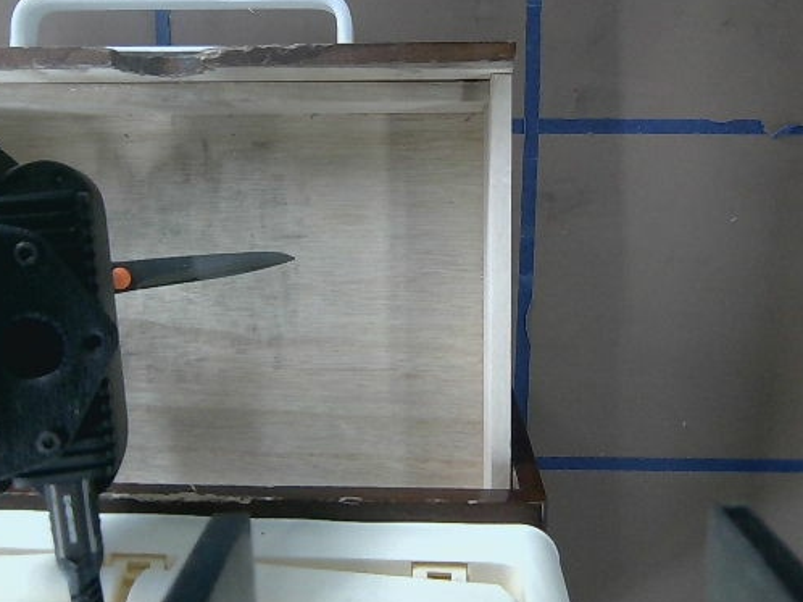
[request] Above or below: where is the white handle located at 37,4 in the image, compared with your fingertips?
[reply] above
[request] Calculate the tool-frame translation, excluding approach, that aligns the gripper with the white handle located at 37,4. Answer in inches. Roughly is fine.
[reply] 8 left, 6 up
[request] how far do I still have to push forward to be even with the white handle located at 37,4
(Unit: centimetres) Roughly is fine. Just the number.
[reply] 22
